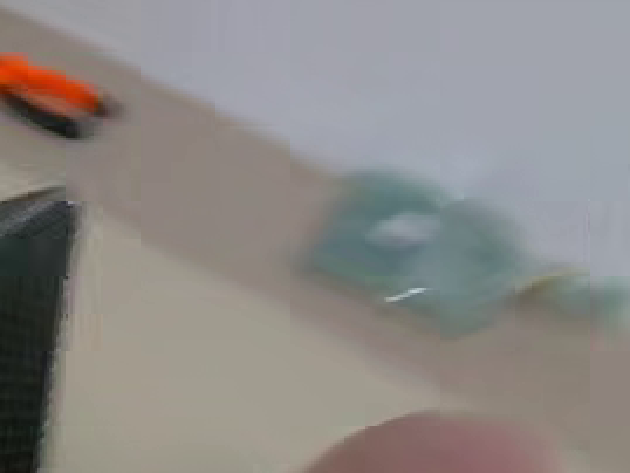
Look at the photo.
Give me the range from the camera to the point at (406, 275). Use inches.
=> 22.1 inches.
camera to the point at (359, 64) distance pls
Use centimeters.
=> 64.5 centimeters.
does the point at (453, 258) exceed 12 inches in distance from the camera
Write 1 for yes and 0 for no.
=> 1
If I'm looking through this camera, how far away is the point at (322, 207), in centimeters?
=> 62.2 centimeters.
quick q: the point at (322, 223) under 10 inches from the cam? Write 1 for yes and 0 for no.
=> 0
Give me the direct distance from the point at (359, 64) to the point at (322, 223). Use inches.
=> 4.9 inches.
